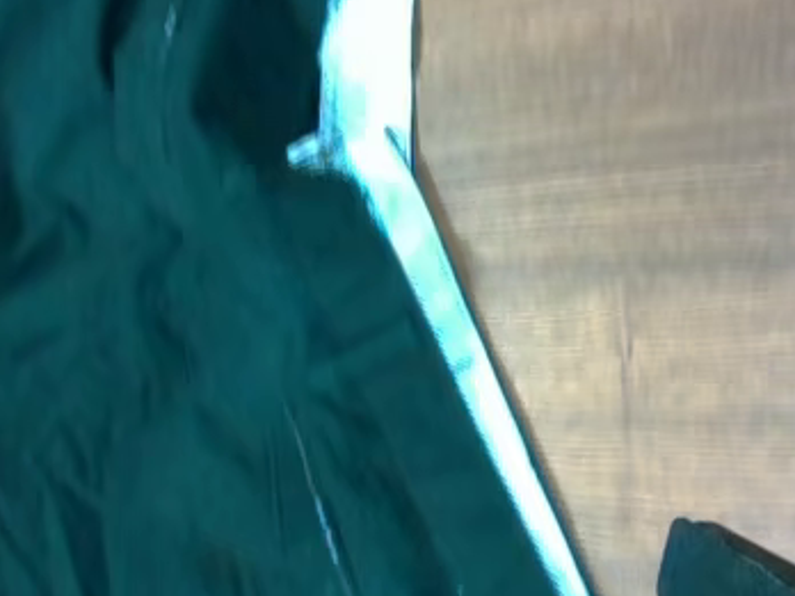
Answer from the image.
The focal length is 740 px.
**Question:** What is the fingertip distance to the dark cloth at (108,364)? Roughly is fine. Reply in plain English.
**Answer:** Estimated at 31 centimetres.

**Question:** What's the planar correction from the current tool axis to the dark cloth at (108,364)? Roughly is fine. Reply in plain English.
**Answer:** Go 11 centimetres left and 13 centimetres down.

